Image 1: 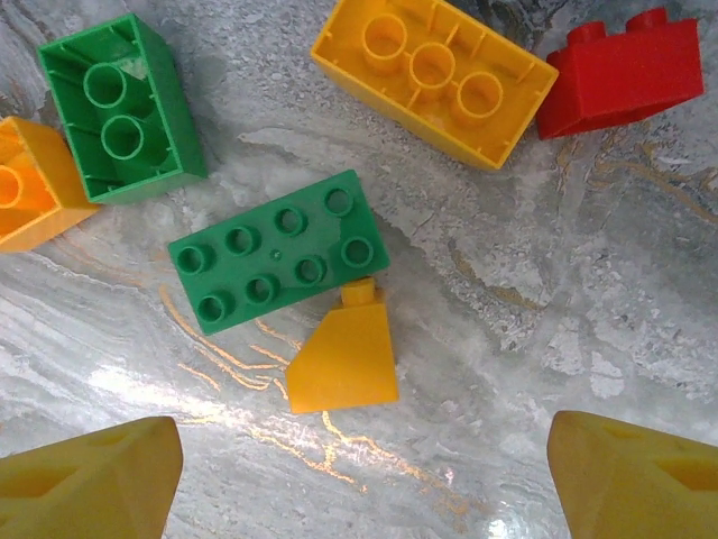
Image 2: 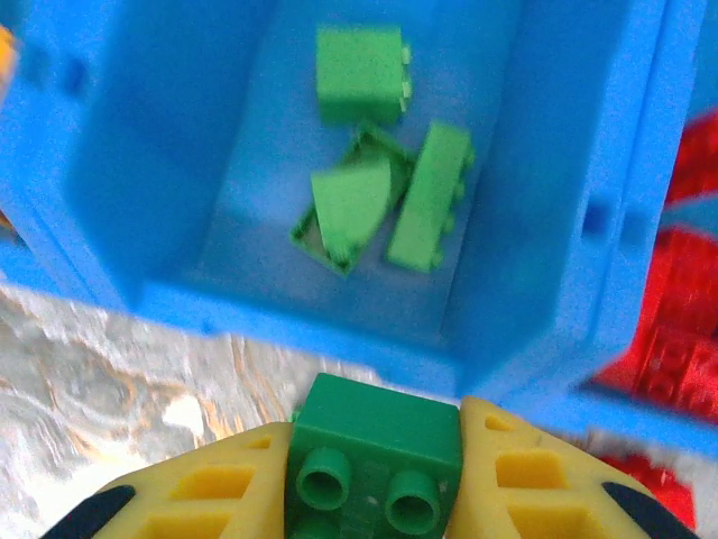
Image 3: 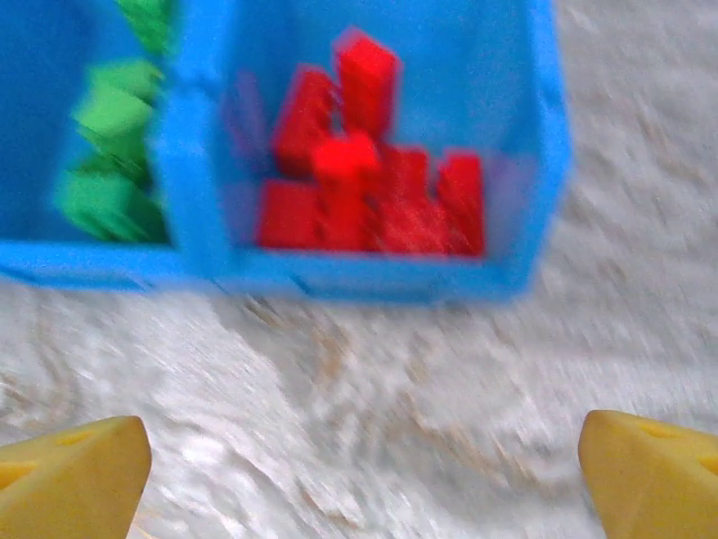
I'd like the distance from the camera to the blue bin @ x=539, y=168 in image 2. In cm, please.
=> The blue bin @ x=539, y=168 in image 2 sits 15.1 cm from the camera.
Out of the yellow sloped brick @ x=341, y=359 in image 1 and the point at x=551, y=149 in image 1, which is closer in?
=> Between the yellow sloped brick @ x=341, y=359 in image 1 and the point at x=551, y=149 in image 1, the lens is nearest to the yellow sloped brick @ x=341, y=359 in image 1.
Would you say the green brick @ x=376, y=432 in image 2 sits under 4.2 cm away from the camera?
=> No
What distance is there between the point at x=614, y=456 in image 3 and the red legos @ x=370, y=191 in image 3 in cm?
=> From the point at x=614, y=456 in image 3 to the red legos @ x=370, y=191 in image 3 it is 19.0 cm.
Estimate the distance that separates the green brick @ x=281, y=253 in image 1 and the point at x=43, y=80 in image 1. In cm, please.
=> The point at x=43, y=80 in image 1 lies at a distance from the green brick @ x=281, y=253 in image 1 of about 10.8 cm.
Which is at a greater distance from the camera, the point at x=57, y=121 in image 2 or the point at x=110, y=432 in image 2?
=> Of the point at x=57, y=121 in image 2 and the point at x=110, y=432 in image 2, the one farther from the camera is the point at x=110, y=432 in image 2.
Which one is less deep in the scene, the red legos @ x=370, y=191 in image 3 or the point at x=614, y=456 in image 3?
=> When the red legos @ x=370, y=191 in image 3 and the point at x=614, y=456 in image 3 are compared by distance to the camera, the closer is the point at x=614, y=456 in image 3.
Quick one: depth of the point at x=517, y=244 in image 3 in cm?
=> The camera is separated from the point at x=517, y=244 in image 3 by 19.3 cm.
